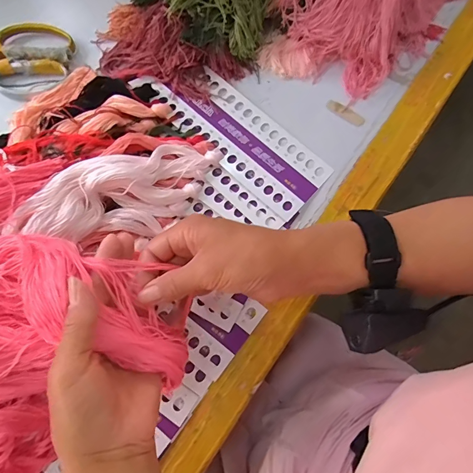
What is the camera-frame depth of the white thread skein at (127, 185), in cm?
35.1
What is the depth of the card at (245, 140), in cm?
40.3
